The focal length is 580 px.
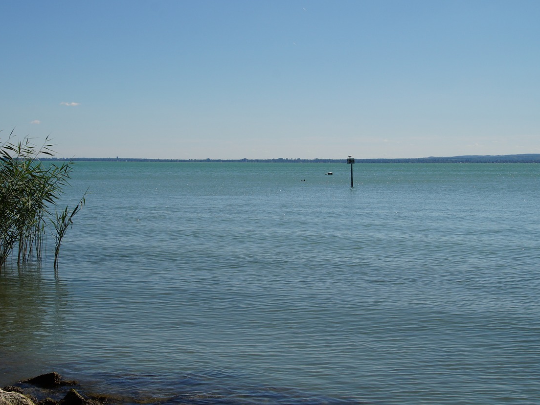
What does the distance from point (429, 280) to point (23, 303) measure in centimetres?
1026

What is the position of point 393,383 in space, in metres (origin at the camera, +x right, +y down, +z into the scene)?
(1.79, 2.63, 8.46)

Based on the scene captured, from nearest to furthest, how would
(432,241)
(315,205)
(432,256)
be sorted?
(432,256) < (432,241) < (315,205)

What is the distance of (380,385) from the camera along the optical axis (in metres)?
8.38

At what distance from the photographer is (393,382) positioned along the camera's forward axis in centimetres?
851

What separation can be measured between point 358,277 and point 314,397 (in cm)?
856

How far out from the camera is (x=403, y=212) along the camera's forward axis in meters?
36.7

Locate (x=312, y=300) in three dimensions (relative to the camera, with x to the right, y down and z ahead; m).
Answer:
(0.99, 2.26, 13.41)

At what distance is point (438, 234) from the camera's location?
25.4 m

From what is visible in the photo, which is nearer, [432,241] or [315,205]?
[432,241]

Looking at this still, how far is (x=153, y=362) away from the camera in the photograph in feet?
30.0

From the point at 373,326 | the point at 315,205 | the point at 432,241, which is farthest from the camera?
the point at 315,205

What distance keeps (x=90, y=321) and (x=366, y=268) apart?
869 centimetres

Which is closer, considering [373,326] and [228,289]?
[373,326]

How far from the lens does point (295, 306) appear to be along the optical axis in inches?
507

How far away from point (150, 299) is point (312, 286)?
4.14 meters

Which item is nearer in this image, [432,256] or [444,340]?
[444,340]

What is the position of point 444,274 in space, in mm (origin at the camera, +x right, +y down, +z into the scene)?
(4936, 2030, 16541)

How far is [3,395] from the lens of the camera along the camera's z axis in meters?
6.62

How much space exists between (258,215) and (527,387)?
26071mm

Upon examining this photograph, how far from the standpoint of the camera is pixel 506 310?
12.5 meters

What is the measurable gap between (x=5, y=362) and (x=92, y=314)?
3.11 meters

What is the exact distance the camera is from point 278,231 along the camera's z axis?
86.1 feet
